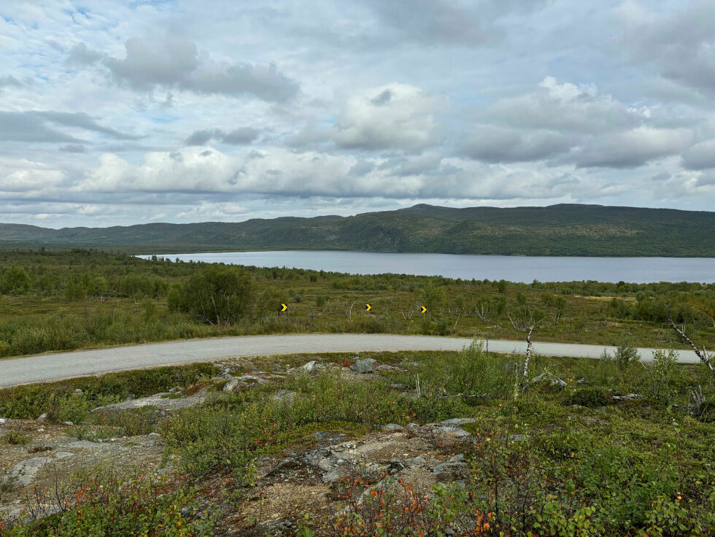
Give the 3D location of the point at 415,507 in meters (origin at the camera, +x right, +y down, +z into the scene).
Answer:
(0.55, 2.28, 3.84)

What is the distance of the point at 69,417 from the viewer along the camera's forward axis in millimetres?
8930

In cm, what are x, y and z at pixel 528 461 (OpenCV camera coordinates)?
(210, 237, 494)

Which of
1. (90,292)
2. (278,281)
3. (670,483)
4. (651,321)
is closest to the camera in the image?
(670,483)

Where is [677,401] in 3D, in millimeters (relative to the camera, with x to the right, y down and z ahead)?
(6549, 2726, 8242)

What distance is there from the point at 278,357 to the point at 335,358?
2001mm

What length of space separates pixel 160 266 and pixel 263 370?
66.7 m

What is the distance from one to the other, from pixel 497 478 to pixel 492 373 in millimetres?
6266

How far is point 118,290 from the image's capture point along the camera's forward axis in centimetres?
4481

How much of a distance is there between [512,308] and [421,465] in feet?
109

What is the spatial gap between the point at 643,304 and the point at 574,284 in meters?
27.9

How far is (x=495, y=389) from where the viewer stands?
32.0 feet

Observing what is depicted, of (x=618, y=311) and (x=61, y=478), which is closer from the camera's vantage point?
(x=61, y=478)

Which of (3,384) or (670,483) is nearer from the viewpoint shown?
(670,483)

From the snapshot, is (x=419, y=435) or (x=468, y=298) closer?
(x=419, y=435)

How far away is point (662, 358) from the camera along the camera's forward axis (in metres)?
9.23

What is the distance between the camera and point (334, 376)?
1141 centimetres

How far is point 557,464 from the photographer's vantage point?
5.05 m

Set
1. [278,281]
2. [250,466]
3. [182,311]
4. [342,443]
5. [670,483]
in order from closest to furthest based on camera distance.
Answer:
[670,483] < [250,466] < [342,443] < [182,311] < [278,281]

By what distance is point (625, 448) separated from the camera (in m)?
4.50

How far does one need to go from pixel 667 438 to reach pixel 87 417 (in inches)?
429

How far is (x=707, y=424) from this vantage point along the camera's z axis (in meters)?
6.48

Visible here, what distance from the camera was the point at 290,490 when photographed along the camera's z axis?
496 cm
